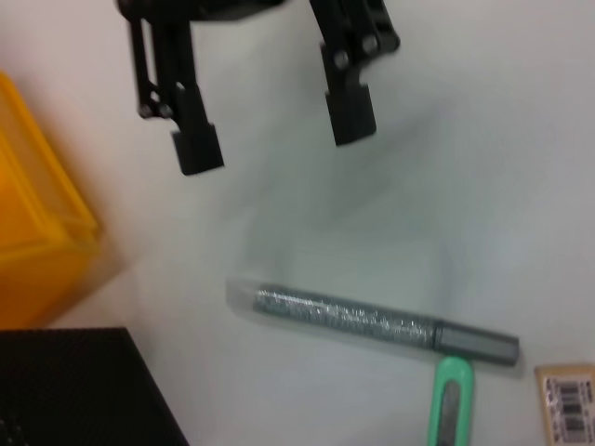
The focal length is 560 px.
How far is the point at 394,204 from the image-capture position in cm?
26.3

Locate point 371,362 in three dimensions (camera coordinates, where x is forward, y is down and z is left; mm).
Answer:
(252, 61, -36)

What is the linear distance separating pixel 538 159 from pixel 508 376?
9.4cm

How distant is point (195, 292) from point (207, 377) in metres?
0.042

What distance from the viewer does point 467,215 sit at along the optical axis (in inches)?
9.95

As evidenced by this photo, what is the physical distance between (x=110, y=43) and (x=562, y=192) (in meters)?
0.254

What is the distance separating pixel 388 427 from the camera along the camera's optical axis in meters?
0.245

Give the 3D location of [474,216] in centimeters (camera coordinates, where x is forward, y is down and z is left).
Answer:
(25.2, -0.4, -8.1)

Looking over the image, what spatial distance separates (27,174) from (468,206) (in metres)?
0.198

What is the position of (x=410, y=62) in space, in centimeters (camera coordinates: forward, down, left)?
(27.6, -7.9, -5.8)

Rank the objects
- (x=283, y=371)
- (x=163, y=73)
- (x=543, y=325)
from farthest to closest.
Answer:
(x=283, y=371), (x=543, y=325), (x=163, y=73)

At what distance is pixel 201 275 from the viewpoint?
285 mm

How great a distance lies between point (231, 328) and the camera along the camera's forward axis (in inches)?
10.82

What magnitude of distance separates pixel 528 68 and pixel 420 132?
5.5cm

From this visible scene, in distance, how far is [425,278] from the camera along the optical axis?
0.253 meters

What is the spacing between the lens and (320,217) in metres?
0.273

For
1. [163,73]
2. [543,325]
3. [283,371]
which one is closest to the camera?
[163,73]

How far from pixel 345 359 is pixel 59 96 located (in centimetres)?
22.4

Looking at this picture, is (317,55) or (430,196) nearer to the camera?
(430,196)

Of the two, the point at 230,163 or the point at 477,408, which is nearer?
the point at 477,408

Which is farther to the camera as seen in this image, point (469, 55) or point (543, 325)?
point (469, 55)

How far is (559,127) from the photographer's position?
0.249 metres

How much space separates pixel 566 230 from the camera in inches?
9.45
